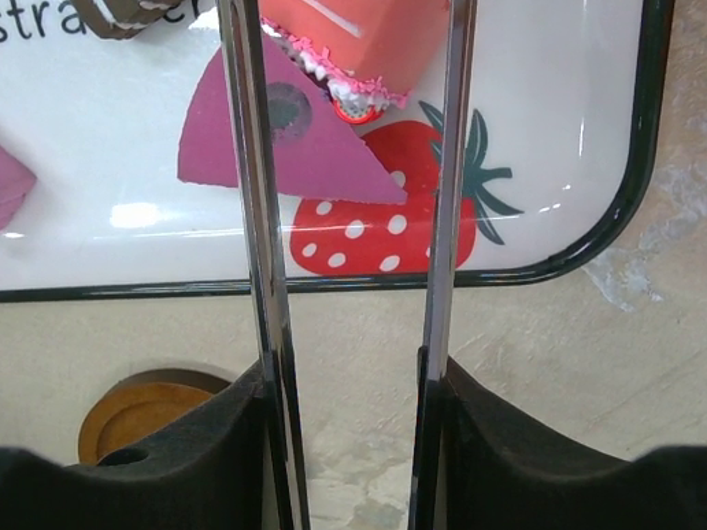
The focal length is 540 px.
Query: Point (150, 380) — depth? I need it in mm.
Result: 243mm
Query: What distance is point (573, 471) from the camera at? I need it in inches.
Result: 2.5in
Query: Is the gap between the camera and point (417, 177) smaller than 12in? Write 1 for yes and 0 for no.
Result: 1
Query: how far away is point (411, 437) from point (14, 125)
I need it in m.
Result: 0.213m
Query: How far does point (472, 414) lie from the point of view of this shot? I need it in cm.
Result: 9.0cm
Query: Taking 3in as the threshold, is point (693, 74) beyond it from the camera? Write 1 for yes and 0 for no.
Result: 1
